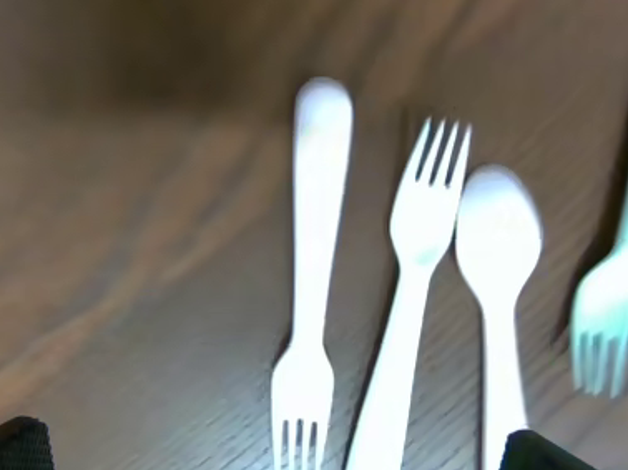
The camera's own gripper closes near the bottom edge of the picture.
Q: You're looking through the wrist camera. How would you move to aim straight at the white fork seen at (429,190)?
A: 6.4 centimeters right and 0.9 centimeters up to line up with the white fork seen at (429,190).
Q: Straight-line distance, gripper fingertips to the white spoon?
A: Something like 16.6 centimeters.
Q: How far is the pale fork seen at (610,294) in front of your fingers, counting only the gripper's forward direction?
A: It's 12.4 centimeters.
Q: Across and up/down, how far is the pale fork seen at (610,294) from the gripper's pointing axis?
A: To center the pale fork seen at (610,294) on the tool axis, the gripper moves 13.8 centimeters right and 2.9 centimeters down.
